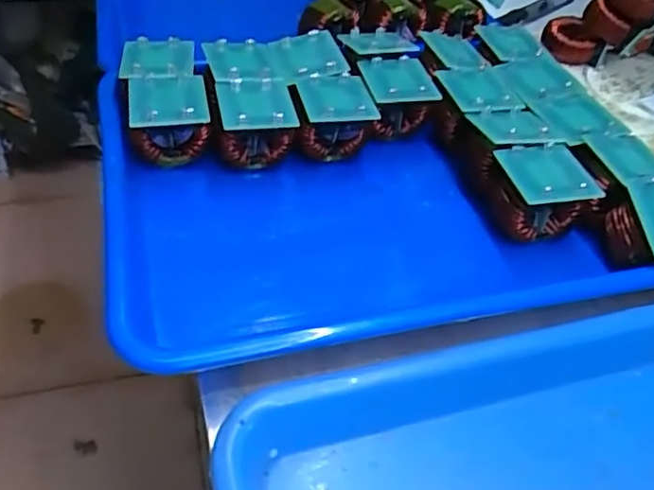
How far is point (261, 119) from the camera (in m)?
0.371
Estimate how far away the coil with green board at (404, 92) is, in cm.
42.4
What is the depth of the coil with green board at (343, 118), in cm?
40.5
